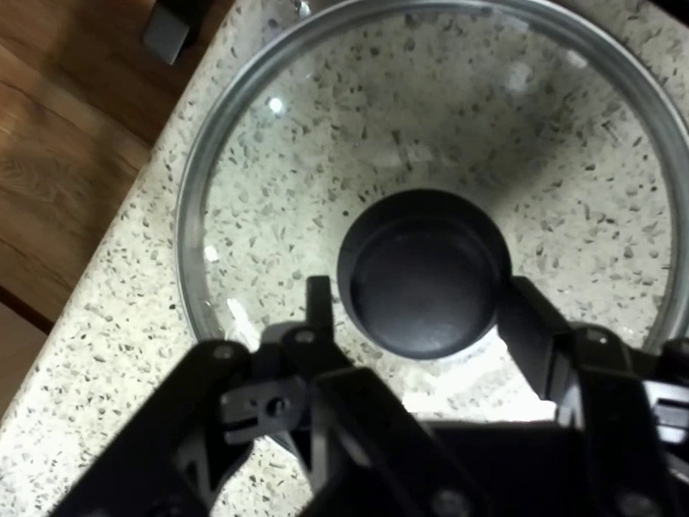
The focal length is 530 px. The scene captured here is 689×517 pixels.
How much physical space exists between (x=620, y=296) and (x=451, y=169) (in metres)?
0.079

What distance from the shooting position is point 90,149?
44.21 inches

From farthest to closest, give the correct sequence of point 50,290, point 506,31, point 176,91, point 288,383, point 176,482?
point 50,290
point 176,91
point 506,31
point 288,383
point 176,482

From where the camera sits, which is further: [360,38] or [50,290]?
[50,290]

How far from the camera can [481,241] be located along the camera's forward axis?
155 millimetres

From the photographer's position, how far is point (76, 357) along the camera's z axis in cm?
23.7

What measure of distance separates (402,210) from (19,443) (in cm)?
22.5

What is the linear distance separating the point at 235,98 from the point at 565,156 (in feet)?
0.412

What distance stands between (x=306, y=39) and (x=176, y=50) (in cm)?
89.2

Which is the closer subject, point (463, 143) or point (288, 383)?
point (288, 383)

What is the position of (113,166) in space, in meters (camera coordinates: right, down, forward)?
(-0.502, -0.199, 1.122)

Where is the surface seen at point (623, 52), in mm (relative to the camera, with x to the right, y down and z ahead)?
(94, -70, 182)

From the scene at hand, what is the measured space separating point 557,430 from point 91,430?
22.0 centimetres

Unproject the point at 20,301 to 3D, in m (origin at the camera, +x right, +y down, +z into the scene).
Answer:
(-0.756, 0.101, 1.199)

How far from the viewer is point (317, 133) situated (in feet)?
0.668

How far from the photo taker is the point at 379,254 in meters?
0.154

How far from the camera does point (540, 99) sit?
0.627ft

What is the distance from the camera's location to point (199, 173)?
0.694ft

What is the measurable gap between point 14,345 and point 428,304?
1147mm

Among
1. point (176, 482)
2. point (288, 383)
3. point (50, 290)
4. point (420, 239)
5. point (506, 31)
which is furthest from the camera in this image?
point (50, 290)

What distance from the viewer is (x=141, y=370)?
234 mm

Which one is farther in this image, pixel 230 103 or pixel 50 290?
pixel 50 290

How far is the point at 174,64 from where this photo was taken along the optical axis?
1.060 m
